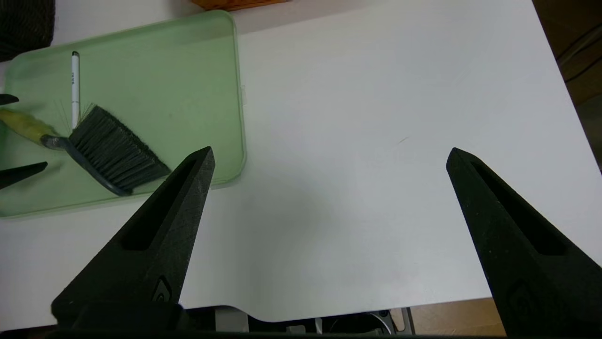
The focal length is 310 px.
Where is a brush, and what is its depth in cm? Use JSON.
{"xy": [103, 146], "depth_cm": 38.1}
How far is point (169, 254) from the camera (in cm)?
8.0
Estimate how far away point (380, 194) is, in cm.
36.6
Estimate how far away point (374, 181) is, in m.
0.371
